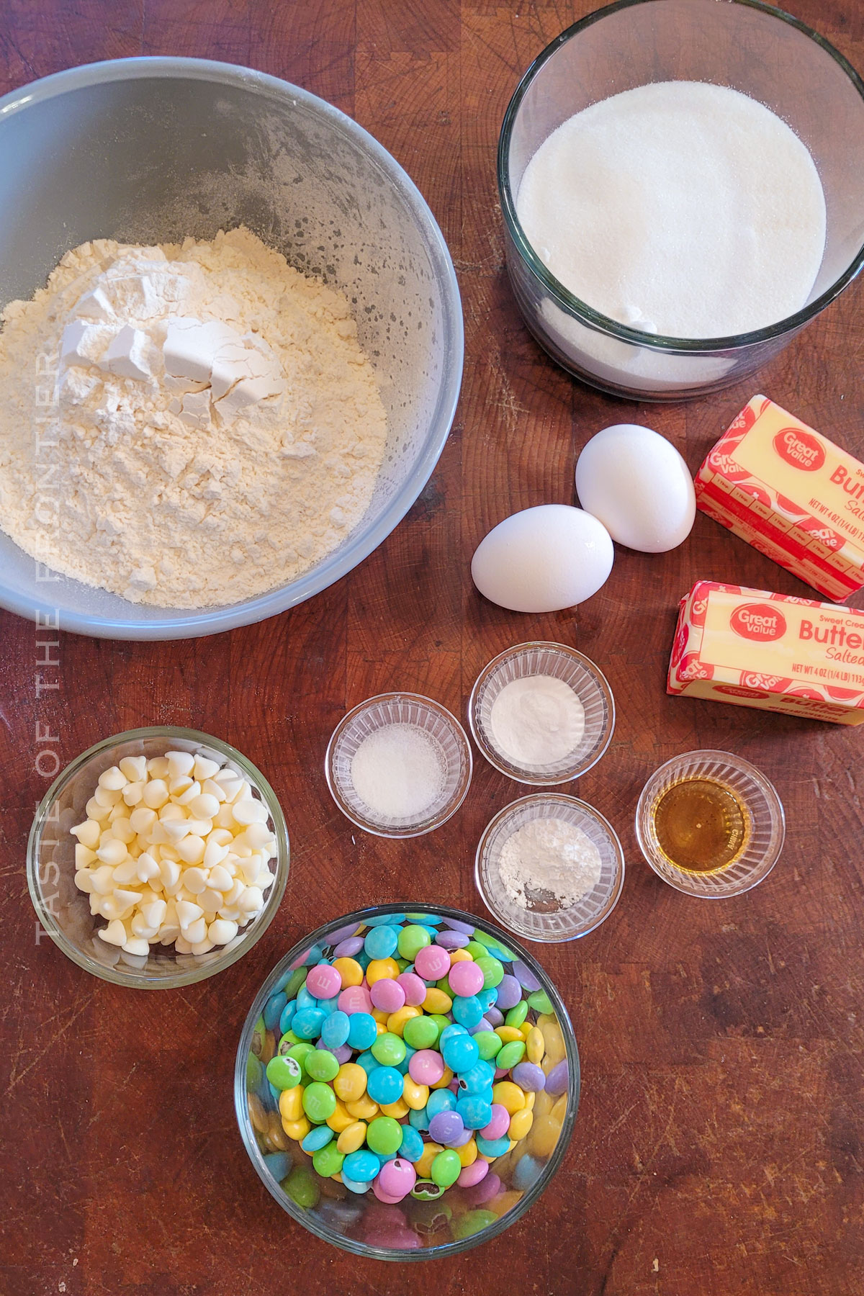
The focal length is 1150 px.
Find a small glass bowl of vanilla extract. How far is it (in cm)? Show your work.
Pixel: (710, 824)
Edges: (651, 775), (768, 873)
Size in the image = √((768 − 651)² + (873 − 775)²) = 153 px
True size ≈ 6.3 cm
Depth = focal length × true size ÷ size in the image = 1150 × 6.3 ÷ 153 = 47.4 cm
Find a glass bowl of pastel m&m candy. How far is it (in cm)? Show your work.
Pixel: (406, 1081)
Edges: (380, 1257), (434, 907)
Size in the image = √((434 − 380)² + (1257 − 907)²) = 354 px
True size ≈ 13.1 cm
Depth = focal length × true size ÷ size in the image = 1150 × 13.1 ÷ 354 = 42.6 cm
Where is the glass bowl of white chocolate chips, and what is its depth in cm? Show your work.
Pixel: (157, 858)
Edges: (64, 952), (253, 765)
Size in the image = √((253 − 64)² + (952 − 765)²) = 266 px
True size ≈ 10.1 cm
Depth = focal length × true size ÷ size in the image = 1150 × 10.1 ÷ 266 = 43.7 cm
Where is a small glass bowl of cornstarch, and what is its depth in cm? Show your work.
Pixel: (549, 867)
Edges: (495, 816), (606, 918)
Size in the image = √((606 − 495)² + (918 − 816)²) = 151 px
True size ≈ 6.0 cm
Depth = focal length × true size ÷ size in the image = 1150 × 6.0 ÷ 151 = 45.7 cm
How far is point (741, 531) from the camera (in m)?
0.474
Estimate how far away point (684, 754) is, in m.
0.468
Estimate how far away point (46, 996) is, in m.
0.456
